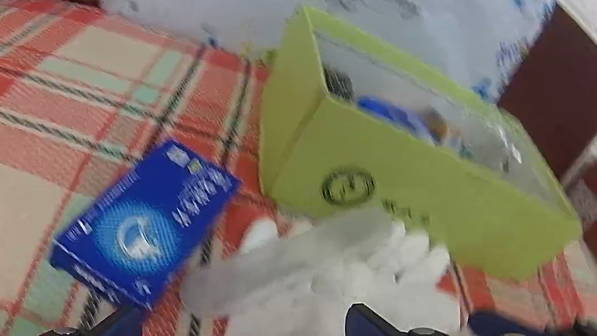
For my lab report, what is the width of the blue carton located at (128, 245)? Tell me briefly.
Around 2.1 in, I'd say.

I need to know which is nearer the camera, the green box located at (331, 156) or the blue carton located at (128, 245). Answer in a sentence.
The blue carton sits closer.

